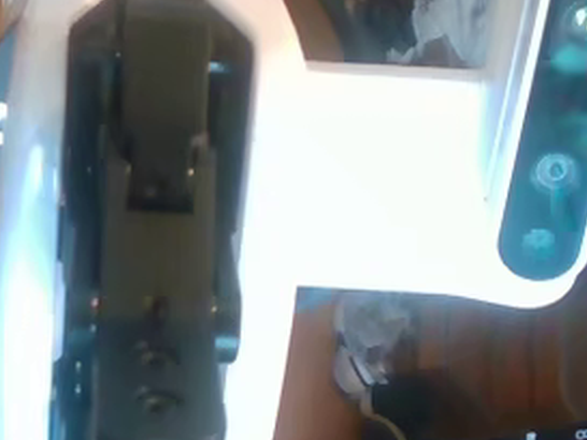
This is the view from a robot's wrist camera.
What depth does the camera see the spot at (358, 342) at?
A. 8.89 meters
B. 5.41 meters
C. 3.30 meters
C
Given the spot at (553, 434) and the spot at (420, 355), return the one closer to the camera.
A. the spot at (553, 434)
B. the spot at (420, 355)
A
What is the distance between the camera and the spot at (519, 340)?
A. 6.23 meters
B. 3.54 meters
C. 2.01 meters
B
